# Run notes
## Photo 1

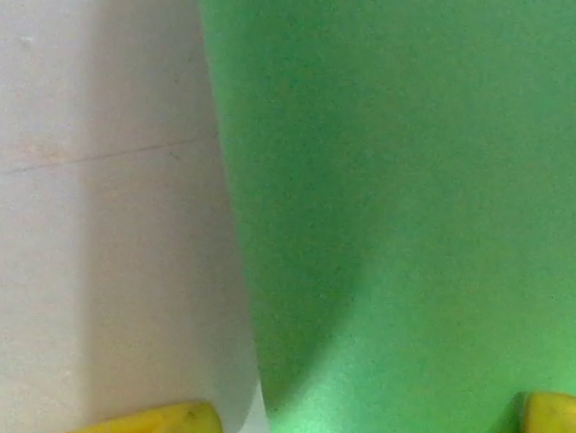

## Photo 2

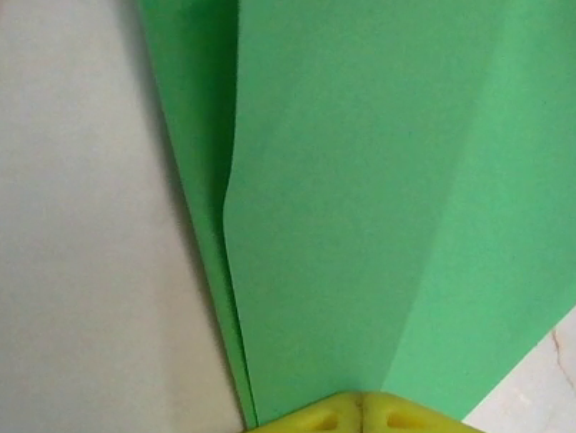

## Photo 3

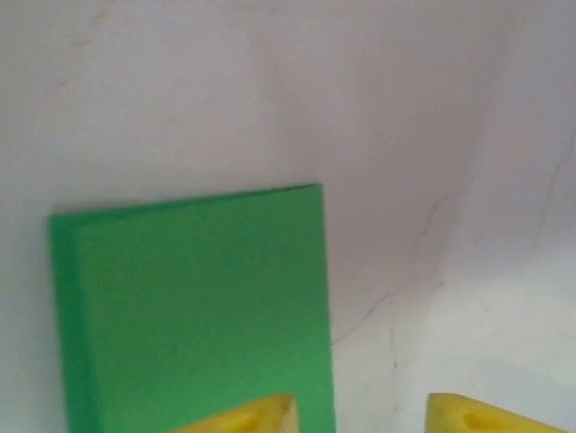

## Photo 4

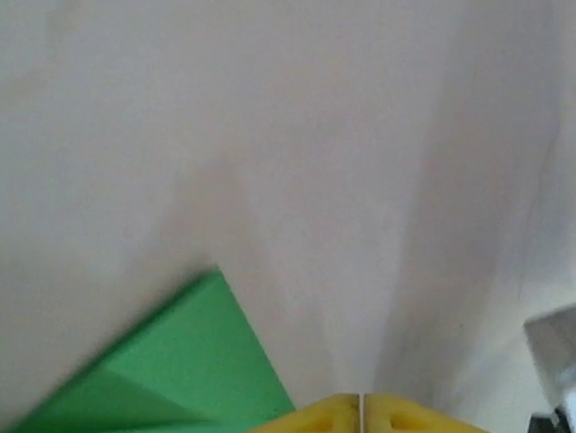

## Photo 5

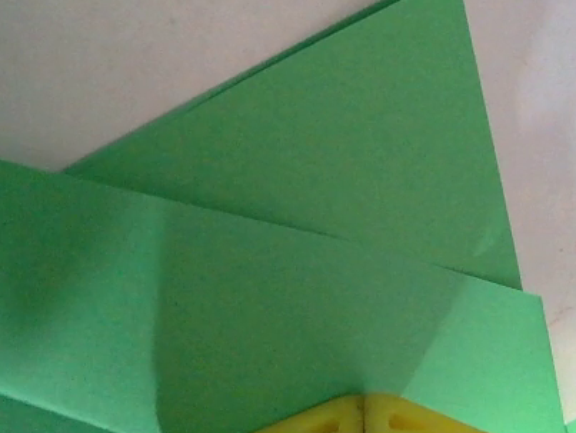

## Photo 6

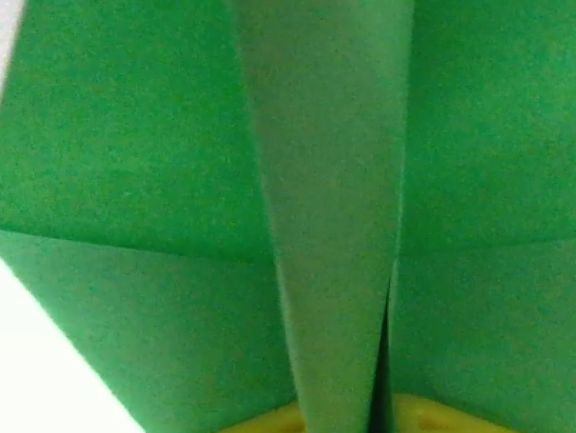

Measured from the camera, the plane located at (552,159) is 8.6cm away.
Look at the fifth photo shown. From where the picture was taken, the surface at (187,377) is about 7.1cm away.
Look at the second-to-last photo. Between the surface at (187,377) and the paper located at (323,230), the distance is 2.6cm.
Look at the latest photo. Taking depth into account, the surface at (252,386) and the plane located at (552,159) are 6.0cm apart.
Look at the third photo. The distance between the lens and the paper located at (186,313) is 18.7cm.
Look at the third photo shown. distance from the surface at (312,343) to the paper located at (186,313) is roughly 5.8cm
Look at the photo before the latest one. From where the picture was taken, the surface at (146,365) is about 6.8cm away.
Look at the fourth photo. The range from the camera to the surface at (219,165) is 15.8cm.
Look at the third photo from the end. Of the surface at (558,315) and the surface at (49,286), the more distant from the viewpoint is the surface at (558,315).
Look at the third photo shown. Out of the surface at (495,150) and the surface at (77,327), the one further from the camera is the surface at (495,150).
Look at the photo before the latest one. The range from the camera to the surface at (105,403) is 6.6cm.
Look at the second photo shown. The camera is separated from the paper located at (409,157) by 8.6cm.
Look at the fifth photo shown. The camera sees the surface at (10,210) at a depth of 5.8cm.
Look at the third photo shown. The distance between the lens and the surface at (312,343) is 22.2cm.
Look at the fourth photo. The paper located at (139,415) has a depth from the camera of 14.6cm.
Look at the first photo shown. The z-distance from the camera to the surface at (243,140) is 7.5cm.
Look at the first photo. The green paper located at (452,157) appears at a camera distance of 8.2cm.
